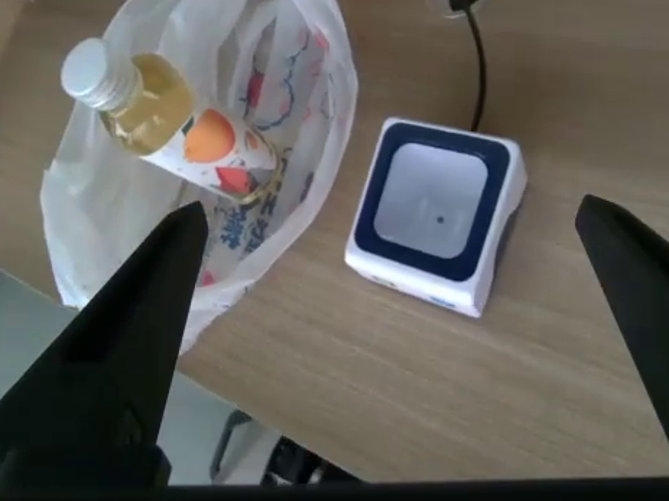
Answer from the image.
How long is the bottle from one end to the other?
Maybe 0.181 metres.
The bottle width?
I'd estimate 0.055 metres.
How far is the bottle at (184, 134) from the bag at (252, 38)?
I get 0.190 metres.
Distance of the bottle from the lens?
It's 0.323 metres away.
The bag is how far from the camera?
The depth is 0.464 metres.
